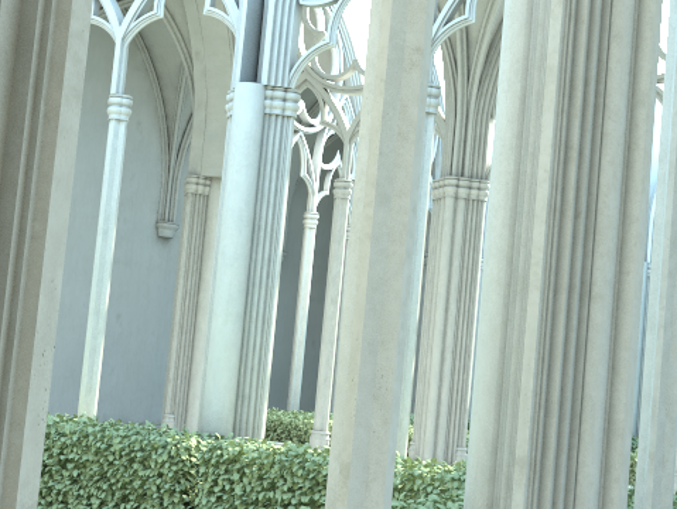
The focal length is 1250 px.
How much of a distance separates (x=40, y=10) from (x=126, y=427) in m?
9.07

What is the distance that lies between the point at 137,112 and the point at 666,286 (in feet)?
56.6

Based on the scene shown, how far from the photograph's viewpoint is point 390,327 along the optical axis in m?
3.61

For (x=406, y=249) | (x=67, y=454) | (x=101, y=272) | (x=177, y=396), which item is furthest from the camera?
(x=177, y=396)

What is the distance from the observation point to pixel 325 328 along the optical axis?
16.1 meters

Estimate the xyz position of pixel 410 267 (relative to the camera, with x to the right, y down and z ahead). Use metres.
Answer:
(0.21, 0.04, 3.66)

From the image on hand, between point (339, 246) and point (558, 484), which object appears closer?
point (558, 484)

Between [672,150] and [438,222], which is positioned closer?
[672,150]

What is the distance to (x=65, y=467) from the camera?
10919mm

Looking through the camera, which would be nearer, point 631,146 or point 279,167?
point 631,146

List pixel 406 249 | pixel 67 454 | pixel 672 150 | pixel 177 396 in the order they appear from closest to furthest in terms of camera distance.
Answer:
pixel 406 249 → pixel 672 150 → pixel 67 454 → pixel 177 396

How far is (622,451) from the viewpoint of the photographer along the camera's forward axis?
16.1 ft

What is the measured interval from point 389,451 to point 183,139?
20.3m

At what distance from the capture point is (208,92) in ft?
56.5

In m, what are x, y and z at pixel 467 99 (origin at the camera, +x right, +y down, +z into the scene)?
(1.59, -1.91, 15.51)

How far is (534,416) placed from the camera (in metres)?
4.80

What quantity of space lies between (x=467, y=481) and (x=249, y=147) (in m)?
6.50

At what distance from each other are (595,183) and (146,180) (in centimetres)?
1860

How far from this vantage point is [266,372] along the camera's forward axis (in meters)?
11.2

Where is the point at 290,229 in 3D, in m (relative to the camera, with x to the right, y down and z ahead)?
(-1.05, -0.54, 27.43)

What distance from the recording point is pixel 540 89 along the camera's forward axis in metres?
4.98

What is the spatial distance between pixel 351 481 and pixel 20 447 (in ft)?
5.74

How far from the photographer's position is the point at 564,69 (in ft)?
16.2
